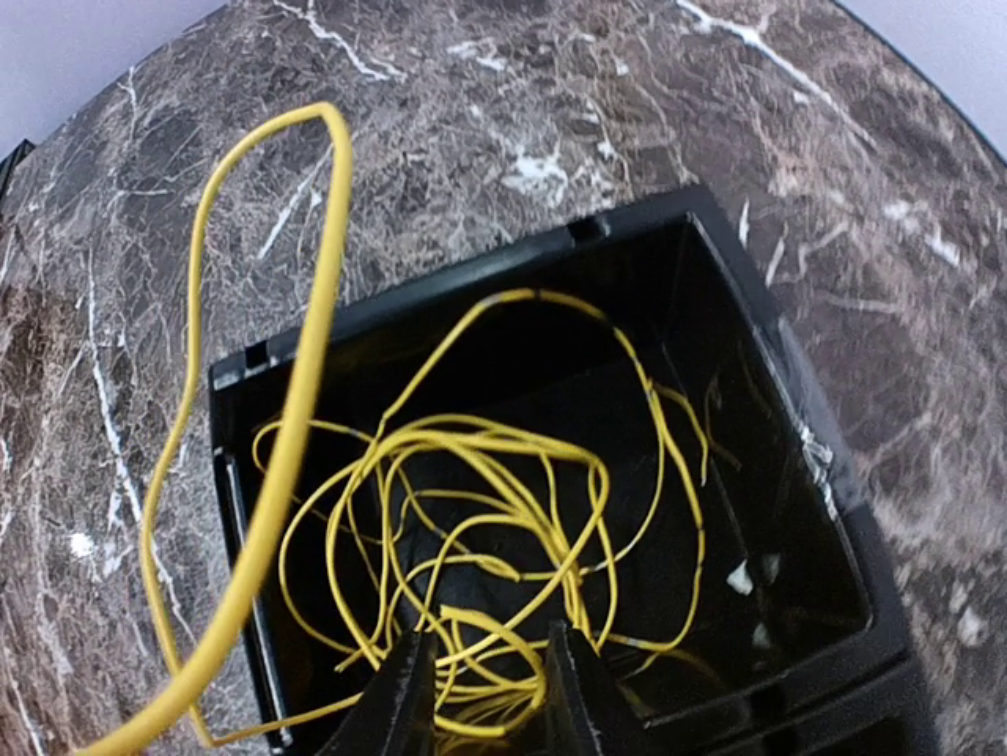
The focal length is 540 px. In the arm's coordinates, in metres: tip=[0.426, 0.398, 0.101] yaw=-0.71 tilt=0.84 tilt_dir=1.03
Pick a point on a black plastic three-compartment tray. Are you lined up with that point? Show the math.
Black plastic three-compartment tray: pixel (795, 662)
Where the gripper would land if lowered straight down: (535, 623)
Gap right in the image: about 0.060 m
Gap up in the image: about -0.007 m
Image right, in the arm's axes = (cos(yaw), sin(yaw)) = (cos(-0.71), sin(-0.71)) = (0.758, -0.652)
Image up, in the arm's axes = (-sin(yaw), cos(yaw)) = (0.652, 0.758)
Move = gap right * image right + gap up * image up = 0.060 * (0.758, -0.652) + (-0.007) * (0.652, 0.758) = (0.041, -0.044) m
Goal = tip + move = (0.426, 0.398) + (0.041, -0.044) = (0.467, 0.354) m
Distance to move = sqrt(0.041^2 + (-0.044)^2) = 0.060 m
Lined up (within 0.02 m)? 0.060 >= 0.02, so no
